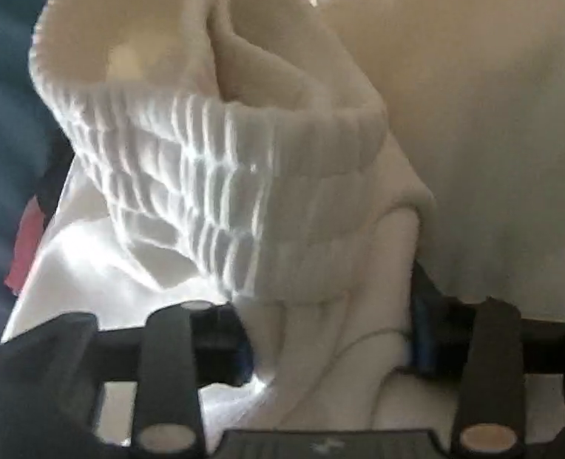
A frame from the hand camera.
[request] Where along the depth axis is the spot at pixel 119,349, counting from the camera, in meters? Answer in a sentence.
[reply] The camera is separated from the spot at pixel 119,349 by 0.089 meters.
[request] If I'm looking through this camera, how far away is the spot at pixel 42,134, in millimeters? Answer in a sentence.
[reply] The distance from the camera to the spot at pixel 42,134 is 1455 millimeters.
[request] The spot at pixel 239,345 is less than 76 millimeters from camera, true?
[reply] no
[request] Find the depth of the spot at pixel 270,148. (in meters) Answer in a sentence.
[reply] Relative to the camera, the spot at pixel 270,148 sits at a depth of 0.090 meters.
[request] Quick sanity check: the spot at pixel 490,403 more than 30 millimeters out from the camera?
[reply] yes
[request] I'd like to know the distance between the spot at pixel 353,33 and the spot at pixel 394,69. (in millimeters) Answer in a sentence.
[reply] The segment joining the spot at pixel 353,33 and the spot at pixel 394,69 has a length of 33 millimeters.
